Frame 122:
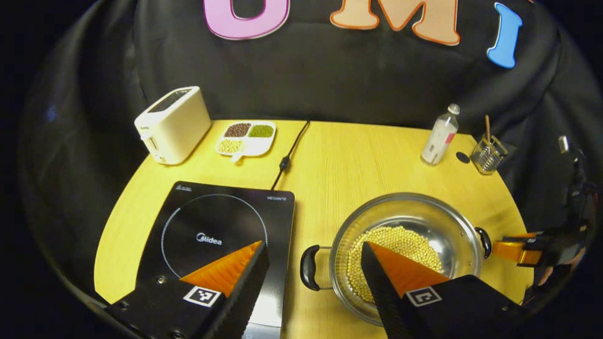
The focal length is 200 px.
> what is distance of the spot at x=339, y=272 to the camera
23.4 centimetres.
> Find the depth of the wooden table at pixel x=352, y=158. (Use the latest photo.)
47.4 centimetres.
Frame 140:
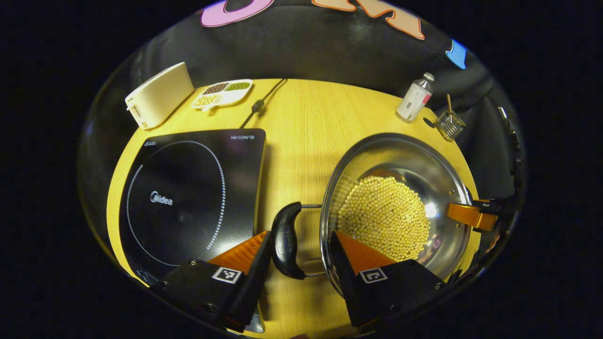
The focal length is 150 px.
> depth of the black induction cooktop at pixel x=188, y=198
13.4 centimetres.
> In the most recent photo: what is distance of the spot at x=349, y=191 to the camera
19.2 centimetres.
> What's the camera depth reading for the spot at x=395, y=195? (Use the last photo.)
19.6 centimetres.
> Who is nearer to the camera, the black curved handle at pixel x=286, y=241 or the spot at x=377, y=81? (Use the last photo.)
The black curved handle at pixel x=286, y=241.
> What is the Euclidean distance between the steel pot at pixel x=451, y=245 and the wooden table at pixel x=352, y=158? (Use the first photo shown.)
32.0 centimetres.
